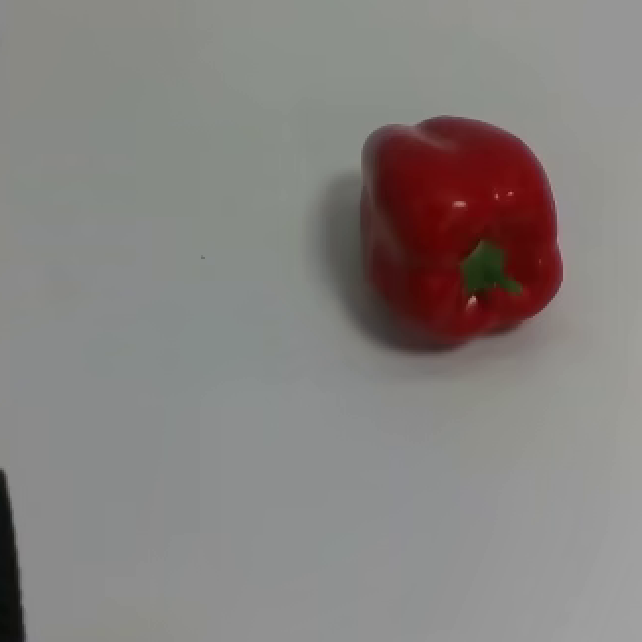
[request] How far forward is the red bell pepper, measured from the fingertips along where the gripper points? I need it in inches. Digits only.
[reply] 11.9
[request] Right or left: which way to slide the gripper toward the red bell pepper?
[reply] right
